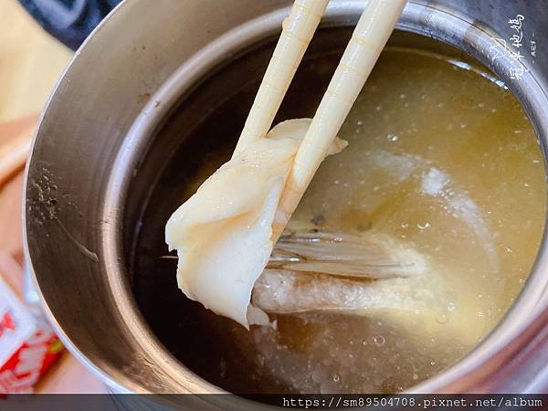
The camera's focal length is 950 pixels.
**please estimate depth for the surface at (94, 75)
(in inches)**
10.9 in

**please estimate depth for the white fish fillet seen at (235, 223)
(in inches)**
9.6 in

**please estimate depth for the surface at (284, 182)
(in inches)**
9.5 in

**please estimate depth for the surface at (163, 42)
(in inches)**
11.3 in

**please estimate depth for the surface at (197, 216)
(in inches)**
9.4 in

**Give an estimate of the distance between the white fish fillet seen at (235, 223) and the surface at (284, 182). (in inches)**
0.6 in

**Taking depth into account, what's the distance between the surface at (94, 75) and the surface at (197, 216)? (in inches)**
2.6 in

